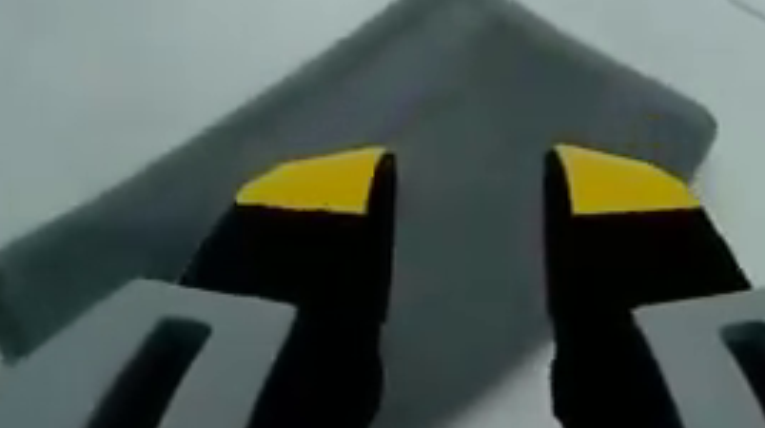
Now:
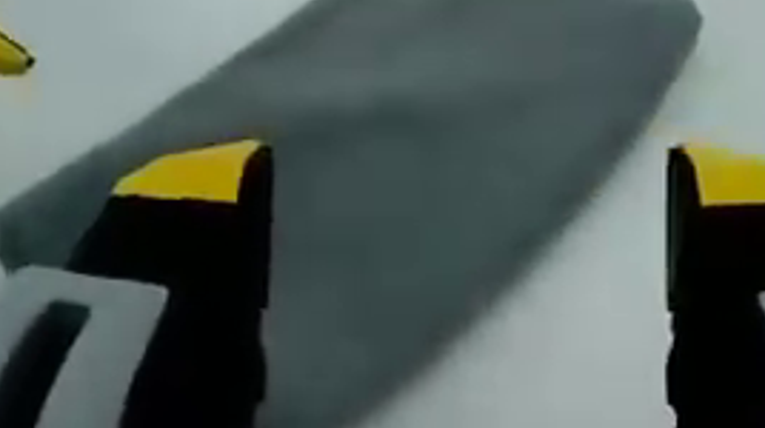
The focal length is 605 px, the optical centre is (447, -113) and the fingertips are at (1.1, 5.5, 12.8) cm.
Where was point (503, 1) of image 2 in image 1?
[502, 86]
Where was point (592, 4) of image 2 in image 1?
[596, 98]
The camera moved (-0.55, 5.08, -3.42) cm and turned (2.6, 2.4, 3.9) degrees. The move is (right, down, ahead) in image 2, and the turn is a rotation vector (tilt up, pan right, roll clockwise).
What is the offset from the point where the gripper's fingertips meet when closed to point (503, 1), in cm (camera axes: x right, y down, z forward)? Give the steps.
Same point in image 1: (502, 86)
Lens distortion: small
Corrected for the turn = (502, 86) rotated by (-2.6, -2.4, -3.9) degrees = (492, 113)
Disparity in y = 113 − 1 = 112 px
Pixels from centre = 113 − (-113) = 226 px
Depth = (focal length × move down − pixels from centre × move ahead) / disparity = (605 × 5.08 − 226 × (-3.42)) / 112 = (3073.4 − (-772.92)) / 112 = 3846.32 / 112 = 34.3 cm
Right of the camera = (x − centre x) × depth / focal length = (503 − 447) × 34.3 / 605 = 3.2 cm
Down from the camera = (y − centre y) × depth / focal length = (1 − (-113)) × 34.3 / 605 = 6.5 cm
From the fingertips = (right, down, depth) − fingertips = (3.2, 6.5, 34.3) − (1.1, 5.5, 12.8) = (2.1, 1.0, 21.5) cm
Would closing now pinch that exact spot? no
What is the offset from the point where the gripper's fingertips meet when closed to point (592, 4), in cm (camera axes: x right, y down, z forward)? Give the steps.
Same point in image 1: (596, 98)
Lens distortion: large, but it mostly cancels out here
Corrected for the turn = (596, 98) rotated by (-2.6, -2.4, -3.9) degrees = (587, 117)
Disparity in y = 117 − 4 = 113 px
Pixels from centre = 117 − (-113) = 230 px
Depth = (focal length × move down − pixels from centre × move ahead) / disparity = (605 × 5.08 − 230 × (-3.42)) / 113 = (3073.4 − (-786.6)) / 113 = 3860 / 113 = 34.2 cm
Right of the camera ≈ 8.4 cm
Down from the camera ≈ 6.8 cm
From the fingertips = (right, down, depth) − fingertips = (8.4, 6.8, 34.2) − (1.1, 5.5, 12.8) = (7.3, 1.3, 21.4) cm
Would closing now pinch that exact spot? no
